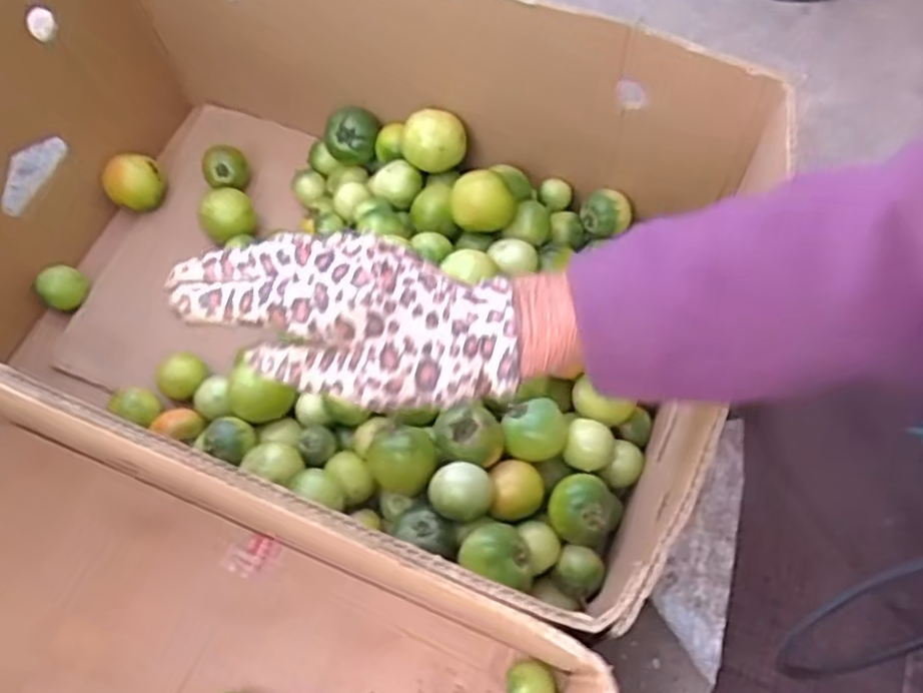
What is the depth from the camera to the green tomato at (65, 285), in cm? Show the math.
Opposite edges: (39, 272), (84, 301)
True size parallel to the image plane ≈ 4.5 cm
Size in pixels = √((84 - 39)² + (301 - 272)²) = 54 px
Focal length ≈ 750 px
Distance = focal length × true size / size in pixels = 750 × 4.5 / 54 = 62.5 cm
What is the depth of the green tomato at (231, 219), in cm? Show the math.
Opposite edges: (197, 216), (257, 216)
True size parallel to the image plane ≈ 5.1 cm
Size in pixels = 257 - 197 = 60 px
Distance = focal length × true size / size in pixels = 750 × 5.1 / 60 = 63.7 cm
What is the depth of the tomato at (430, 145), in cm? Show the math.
Opposite edges: (401, 141), (467, 141)
True size parallel to the image plane ≈ 5.3 cm
Size in pixels = 467 - 401 = 66 px
Distance = focal length × true size / size in pixels = 750 × 5.3 / 66 = 60.2 cm
